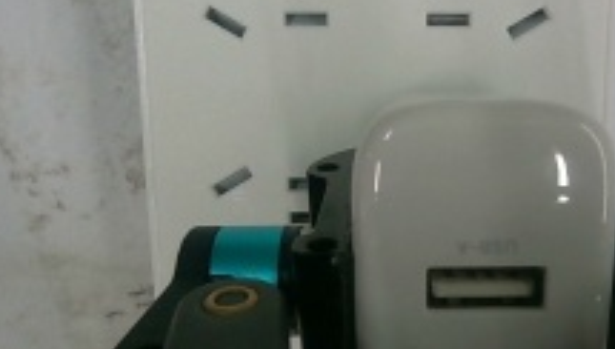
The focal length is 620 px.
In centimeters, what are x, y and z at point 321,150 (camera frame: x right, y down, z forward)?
(0.3, -0.4, 11.4)

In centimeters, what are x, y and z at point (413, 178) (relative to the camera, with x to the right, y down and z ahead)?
(1.4, 0.1, 8.0)

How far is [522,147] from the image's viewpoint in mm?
78

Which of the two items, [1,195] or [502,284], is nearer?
[502,284]

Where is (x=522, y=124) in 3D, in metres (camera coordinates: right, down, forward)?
(0.028, -0.007, 0.078)

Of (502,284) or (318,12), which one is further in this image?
(318,12)

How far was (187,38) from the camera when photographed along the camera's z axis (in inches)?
4.59

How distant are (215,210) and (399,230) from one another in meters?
0.05

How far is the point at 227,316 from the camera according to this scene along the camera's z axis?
76mm

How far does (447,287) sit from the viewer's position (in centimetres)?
8.1

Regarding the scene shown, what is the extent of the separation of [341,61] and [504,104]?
0.04 metres

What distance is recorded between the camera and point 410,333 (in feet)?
0.27

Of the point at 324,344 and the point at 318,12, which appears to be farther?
the point at 318,12

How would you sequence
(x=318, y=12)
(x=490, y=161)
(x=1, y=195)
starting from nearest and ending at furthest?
1. (x=490, y=161)
2. (x=318, y=12)
3. (x=1, y=195)

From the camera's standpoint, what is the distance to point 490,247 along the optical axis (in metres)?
0.08

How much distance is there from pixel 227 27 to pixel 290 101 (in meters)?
0.02

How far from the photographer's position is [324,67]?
11.3 centimetres

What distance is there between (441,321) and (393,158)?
0.076 feet

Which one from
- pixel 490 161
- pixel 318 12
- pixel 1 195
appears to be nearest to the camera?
pixel 490 161

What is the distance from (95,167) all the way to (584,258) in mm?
113

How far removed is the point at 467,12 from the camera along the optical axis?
0.11 m

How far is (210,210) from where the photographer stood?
0.12m
